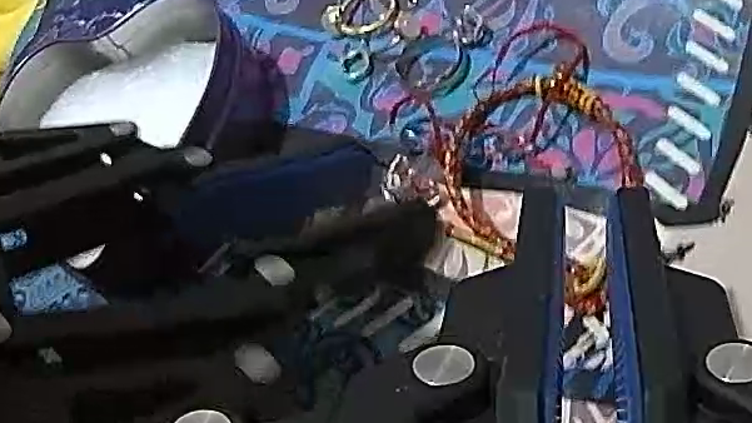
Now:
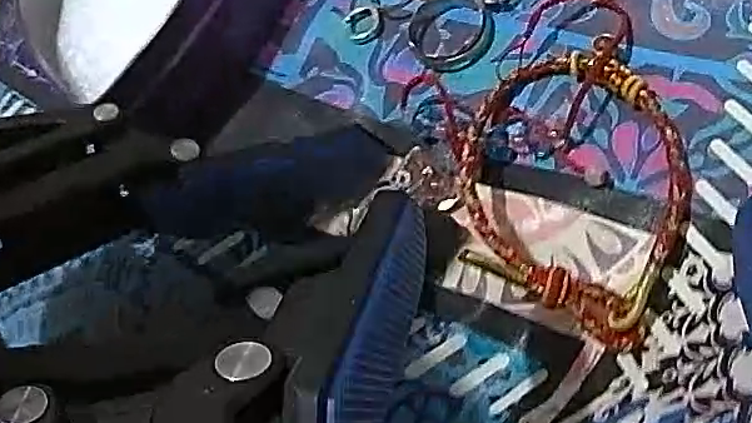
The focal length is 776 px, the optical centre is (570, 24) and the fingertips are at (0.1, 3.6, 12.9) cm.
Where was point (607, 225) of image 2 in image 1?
[571, 212]
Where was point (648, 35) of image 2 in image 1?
[601, 59]
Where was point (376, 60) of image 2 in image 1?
[367, 94]
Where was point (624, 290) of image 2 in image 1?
[587, 262]
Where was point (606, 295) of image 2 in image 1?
[570, 265]
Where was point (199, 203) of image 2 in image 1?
[210, 205]
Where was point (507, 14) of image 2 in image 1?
[480, 50]
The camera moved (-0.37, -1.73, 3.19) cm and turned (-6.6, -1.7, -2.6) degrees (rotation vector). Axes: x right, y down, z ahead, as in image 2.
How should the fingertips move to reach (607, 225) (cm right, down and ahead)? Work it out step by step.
Match in image 1: (571, 212)
Lens distortion: small
With the camera's turn undone = (571, 212) rotated by (6.6, 1.7, 2.6) degrees = (587, 120)
Disparity in y = 120 − 225 = -105 px
Pixels from centre = 120 − 24 = 96 px
Depth = (focal length × move down − pixels from centre × move ahead) ÷ disparity = (776 × (-1.73) − 96 × 3.19) ÷ (-105) = (-1342.48 − 306.24) ÷ (-105) = -1648.72 ÷ (-105) = 15.7 cm
Right of the camera = (x − centre x) × depth ÷ focal length = (607 − 570) × 15.7 ÷ 776 = 0.7 cm
Down from the camera = (y − centre y) × depth ÷ focal length = (225 − 24) × 15.7 ÷ 776 = 4.1 cm
Offset = (right, down, depth) − fingertips = (0.7, 4.1, 15.7) − (0.1, 3.6, 12.9) = (0.6, 0.5, 2.8) cm
Is that point where the fingertips would close? no
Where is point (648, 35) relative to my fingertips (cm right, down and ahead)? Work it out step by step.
Match in image 1: (601, 59)
Lens distortion: small
With the camera's turn undone = (601, 59) rotated by (6.6, 1.7, 2.6) degrees = (625, -29)
Disparity in y = -29 − 35 = -64 px
Pixels from centre = -29 − 24 = -53 px
Depth = (focal length × move down − pixels from centre × move ahead) ÷ disparity = (776 × (-1.73) − (-53) × 3.19) ÷ (-64) = (-1342.48 − (-169.07)) ÷ (-64) = -1173.41 ÷ (-64) = 18.3 cm
Right of the camera = (x − centre x) × depth ÷ focal length = (648 − 570) × 18.3 ÷ 776 = 1.8 cm
Down from the camera = (y − centre y) × depth ÷ focal length = (35 − 24) × 18.3 ÷ 776 = 0.3 cm
Offset = (right, down, depth) − fingertips = (1.8, 0.3, 18.3) − (0.1, 3.6, 12.9) = (1.7, -3.3, 5.4) cm
Is that point where the fingertips would close? no
